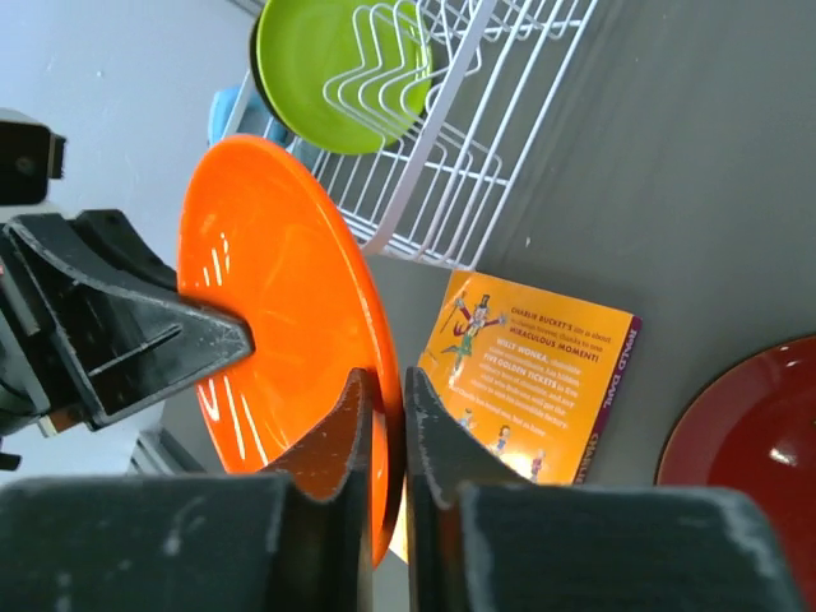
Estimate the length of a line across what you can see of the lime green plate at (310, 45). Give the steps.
Actual size ~ 14.6 cm
Opposite edges: (260, 77), (429, 77)
Apparent size = 429 - 260 = 169 px
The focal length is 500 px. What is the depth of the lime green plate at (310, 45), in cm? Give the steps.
Depth = focal length * actual size / apparent size = 500 * 14.6 / 169 = 43.2 cm
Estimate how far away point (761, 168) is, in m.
0.243
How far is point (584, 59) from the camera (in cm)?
33.6
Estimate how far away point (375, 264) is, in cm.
45.2
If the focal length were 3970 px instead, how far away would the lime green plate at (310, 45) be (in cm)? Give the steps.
Depth = focal length * actual size / apparent size = 3970 * 14.6 / 169 = 343.0 cm
